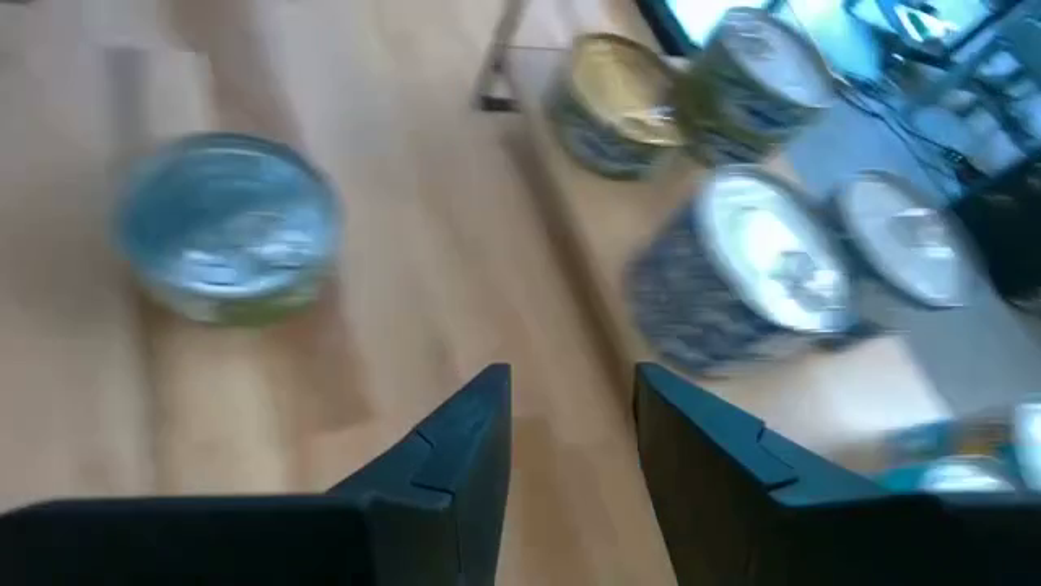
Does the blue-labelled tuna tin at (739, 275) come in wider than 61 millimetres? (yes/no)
Yes.

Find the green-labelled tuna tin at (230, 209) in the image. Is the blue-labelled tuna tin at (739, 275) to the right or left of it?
Right.

